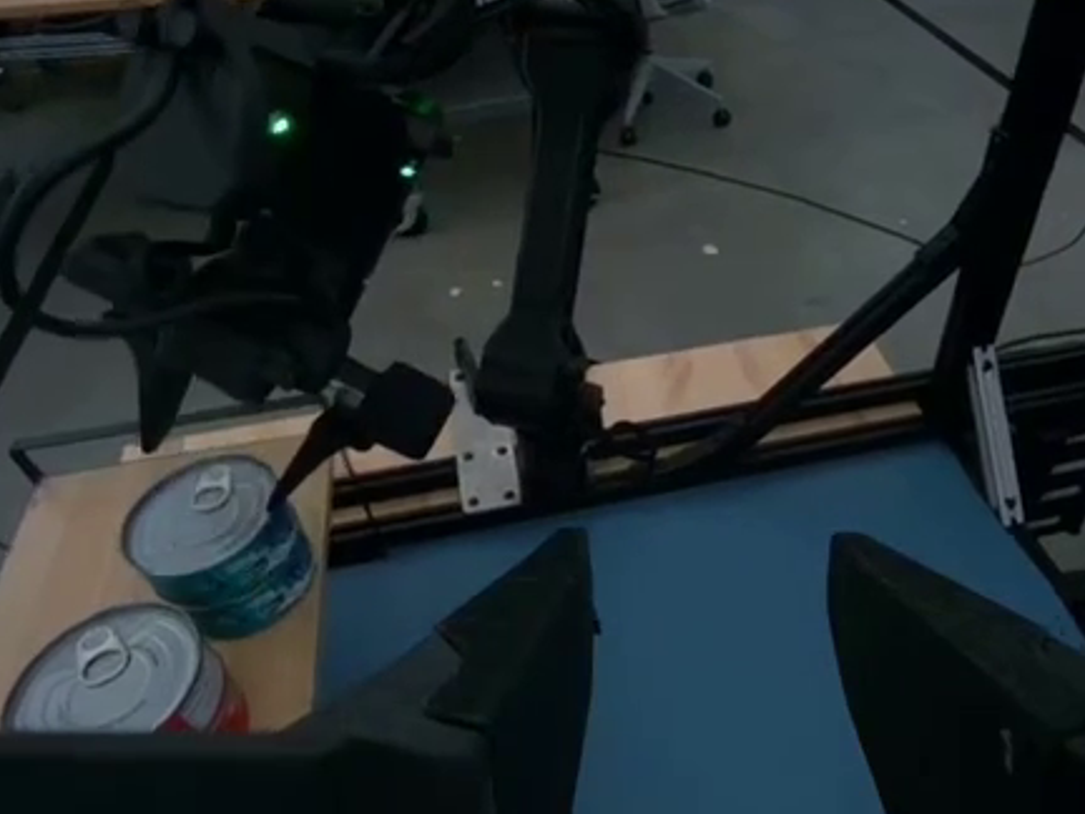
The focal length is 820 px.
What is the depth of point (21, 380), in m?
2.170
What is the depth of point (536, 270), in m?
0.587
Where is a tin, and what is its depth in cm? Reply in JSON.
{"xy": [126, 674], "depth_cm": 37.1}
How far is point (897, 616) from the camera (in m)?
0.084
